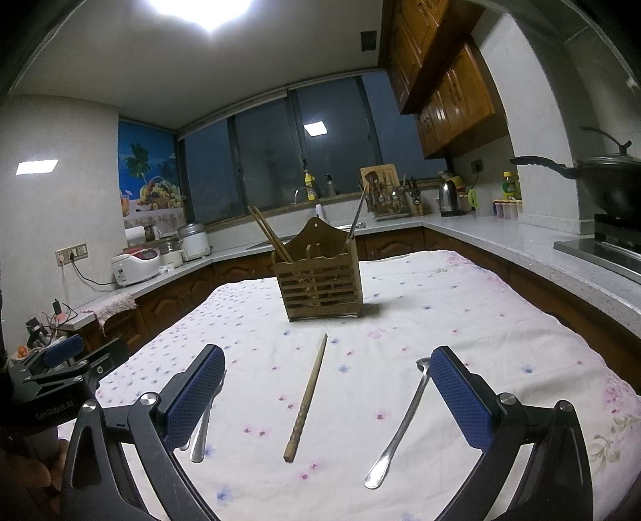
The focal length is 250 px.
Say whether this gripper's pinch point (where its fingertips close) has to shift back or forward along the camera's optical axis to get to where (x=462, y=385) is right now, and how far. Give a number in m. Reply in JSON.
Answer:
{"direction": "back", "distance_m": 0.054}

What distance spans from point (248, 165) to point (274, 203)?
1.602ft

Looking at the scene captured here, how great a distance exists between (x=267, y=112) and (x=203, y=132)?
76.0 centimetres

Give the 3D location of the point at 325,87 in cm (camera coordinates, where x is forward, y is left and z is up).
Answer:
(187.9, -0.2, 180.0)

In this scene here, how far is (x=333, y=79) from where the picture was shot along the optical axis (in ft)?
5.925

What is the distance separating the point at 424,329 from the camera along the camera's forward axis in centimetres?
34.5

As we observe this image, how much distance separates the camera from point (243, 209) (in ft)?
7.495

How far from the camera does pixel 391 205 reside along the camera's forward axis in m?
1.760

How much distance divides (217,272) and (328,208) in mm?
1020

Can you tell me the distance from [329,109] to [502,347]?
237.0 cm

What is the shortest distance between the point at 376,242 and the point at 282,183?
46.91 inches

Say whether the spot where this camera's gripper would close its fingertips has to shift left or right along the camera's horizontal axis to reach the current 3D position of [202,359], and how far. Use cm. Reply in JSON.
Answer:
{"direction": "left", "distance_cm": 5.2}

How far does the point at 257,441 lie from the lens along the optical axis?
197 mm

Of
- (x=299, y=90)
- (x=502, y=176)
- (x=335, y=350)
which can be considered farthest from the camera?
(x=299, y=90)

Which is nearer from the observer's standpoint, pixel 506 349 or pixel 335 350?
pixel 506 349

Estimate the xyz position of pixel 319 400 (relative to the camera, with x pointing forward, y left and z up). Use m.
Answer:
(0.249, 0.006, -0.140)

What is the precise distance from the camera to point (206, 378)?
0.087m

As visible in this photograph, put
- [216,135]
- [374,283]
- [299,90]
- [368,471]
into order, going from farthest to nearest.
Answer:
[216,135], [299,90], [374,283], [368,471]

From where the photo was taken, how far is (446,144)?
131.2 cm

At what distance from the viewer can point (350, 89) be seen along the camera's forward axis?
1.856 meters

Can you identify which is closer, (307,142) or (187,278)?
(187,278)

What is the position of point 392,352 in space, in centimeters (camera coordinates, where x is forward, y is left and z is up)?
(31.2, -9.0, -10.5)

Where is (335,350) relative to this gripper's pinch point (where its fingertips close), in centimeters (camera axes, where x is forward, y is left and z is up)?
(21.8, -1.4, -7.4)

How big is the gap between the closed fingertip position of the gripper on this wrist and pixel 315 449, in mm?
132

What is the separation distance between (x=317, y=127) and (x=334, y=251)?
6.606ft

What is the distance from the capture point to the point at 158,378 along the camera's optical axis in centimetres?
31.9
